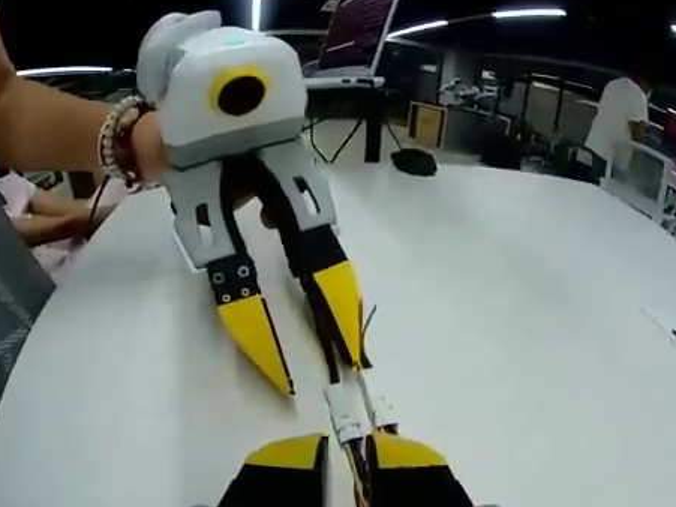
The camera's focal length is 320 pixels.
Tell me the distance between the spot at (x=216, y=243) and the white JST connector at (x=351, y=410). In centimeters, please. Answer in a sentence.
As the crow flies, the spot at (x=216, y=243) to the white JST connector at (x=351, y=410) is 10.2 cm.
What's the distance between the spot at (x=224, y=366) and the spot at (x=369, y=258)? In centimeters, please. Answer in a sentence.
The distance from the spot at (x=224, y=366) to the spot at (x=369, y=258) is 14.9 cm.
Is the spot at (x=216, y=243) more distant from the camera than 8 cm? (Y/N)
Y.
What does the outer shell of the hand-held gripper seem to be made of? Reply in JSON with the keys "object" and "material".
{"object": "gripper shell", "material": "plastic"}
Does the spot at (x=224, y=366) appear deeper in the image than the spot at (x=168, y=492)? (Y/N)
Y.
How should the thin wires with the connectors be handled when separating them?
Hold the connectors, don't yank the wires.
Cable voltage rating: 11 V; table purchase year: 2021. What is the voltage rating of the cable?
The cable is rated for 11 V.
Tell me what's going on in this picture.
Someone wearing a beaded bracelet holds a gripper with yellow-tipped fingers near some wires and connectors on a white table, while a second pair of yellow-tipped fingers reaches in from the bottom edge.
